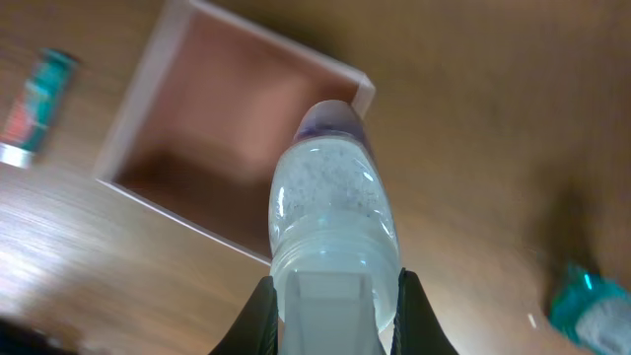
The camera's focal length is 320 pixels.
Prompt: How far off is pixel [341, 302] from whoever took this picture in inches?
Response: About 3.1 in

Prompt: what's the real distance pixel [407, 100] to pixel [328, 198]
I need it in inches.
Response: About 12.0 in

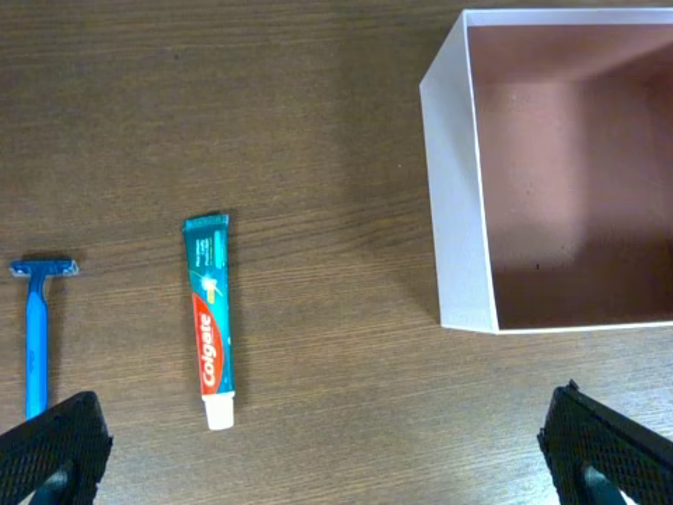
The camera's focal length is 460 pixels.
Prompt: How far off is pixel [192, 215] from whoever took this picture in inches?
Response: About 13.0 in

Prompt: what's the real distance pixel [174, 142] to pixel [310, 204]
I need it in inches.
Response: About 4.4 in

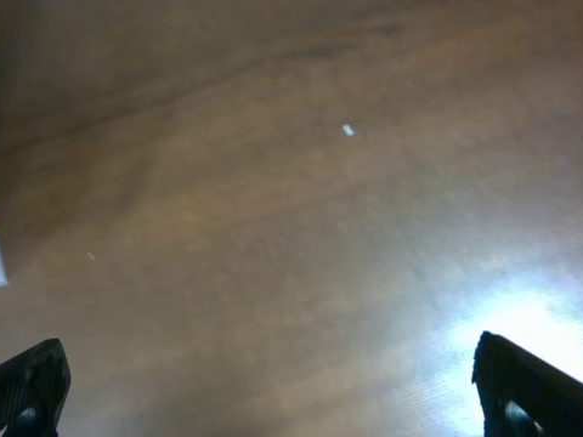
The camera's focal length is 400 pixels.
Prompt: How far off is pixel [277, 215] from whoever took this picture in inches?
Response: About 11.9 in

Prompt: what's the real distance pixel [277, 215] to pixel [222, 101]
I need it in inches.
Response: About 3.8 in

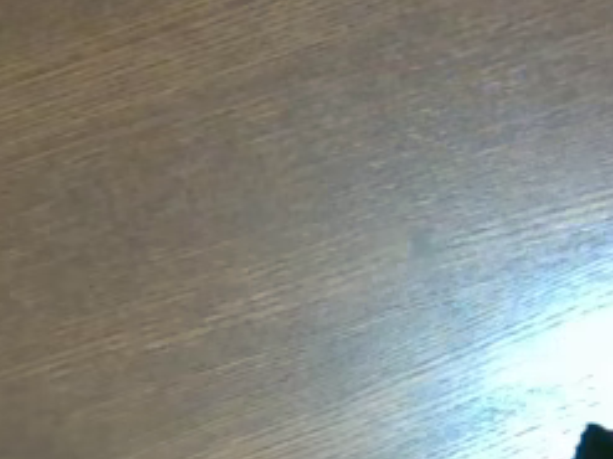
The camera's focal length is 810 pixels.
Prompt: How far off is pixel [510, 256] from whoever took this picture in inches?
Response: About 12.5 in

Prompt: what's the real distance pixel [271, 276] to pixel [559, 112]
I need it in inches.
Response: About 4.7 in

